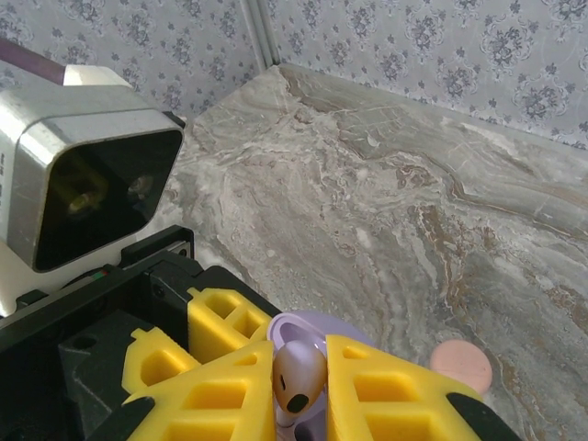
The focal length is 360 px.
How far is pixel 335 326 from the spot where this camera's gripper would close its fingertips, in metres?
0.021

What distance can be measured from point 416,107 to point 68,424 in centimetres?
58.5

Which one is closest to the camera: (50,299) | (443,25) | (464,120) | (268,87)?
(50,299)

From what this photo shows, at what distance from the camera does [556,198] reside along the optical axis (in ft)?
1.350

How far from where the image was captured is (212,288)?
13.3cm

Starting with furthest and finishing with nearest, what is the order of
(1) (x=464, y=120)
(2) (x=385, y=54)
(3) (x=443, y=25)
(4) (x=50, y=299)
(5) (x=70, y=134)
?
(2) (x=385, y=54)
(1) (x=464, y=120)
(3) (x=443, y=25)
(4) (x=50, y=299)
(5) (x=70, y=134)

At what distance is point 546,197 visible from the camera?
41.6 cm

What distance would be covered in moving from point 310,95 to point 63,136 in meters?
0.630

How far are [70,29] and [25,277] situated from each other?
0.588 meters

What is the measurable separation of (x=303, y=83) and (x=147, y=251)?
2.025 ft

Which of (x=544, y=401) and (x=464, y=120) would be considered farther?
(x=464, y=120)

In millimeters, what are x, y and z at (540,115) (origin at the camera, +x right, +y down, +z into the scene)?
(331, -143, 479)

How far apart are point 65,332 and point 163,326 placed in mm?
34

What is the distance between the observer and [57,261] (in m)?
0.095

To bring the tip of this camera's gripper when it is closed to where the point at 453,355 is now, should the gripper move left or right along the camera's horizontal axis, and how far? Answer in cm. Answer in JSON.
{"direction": "right", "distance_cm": 13.6}

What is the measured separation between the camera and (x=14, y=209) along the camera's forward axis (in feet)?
0.267

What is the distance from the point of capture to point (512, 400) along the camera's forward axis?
0.296 m

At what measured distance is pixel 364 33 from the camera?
1.962 ft

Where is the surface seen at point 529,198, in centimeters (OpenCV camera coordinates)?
(27.6, -2.6, 41.9)

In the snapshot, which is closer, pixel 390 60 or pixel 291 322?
pixel 291 322

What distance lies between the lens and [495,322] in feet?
1.110

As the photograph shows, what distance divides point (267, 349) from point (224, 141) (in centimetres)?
57.5

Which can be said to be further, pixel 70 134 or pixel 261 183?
pixel 261 183

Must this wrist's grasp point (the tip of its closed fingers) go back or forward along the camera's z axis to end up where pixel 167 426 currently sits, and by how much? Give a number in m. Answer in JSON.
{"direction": "back", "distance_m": 0.036}

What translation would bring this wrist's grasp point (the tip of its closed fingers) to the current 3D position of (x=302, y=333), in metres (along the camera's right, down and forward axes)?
(0.001, 0.000, 0.018)

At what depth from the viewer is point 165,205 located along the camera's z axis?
54.5cm

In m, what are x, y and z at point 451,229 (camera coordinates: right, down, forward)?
(0.181, 0.010, 0.415)
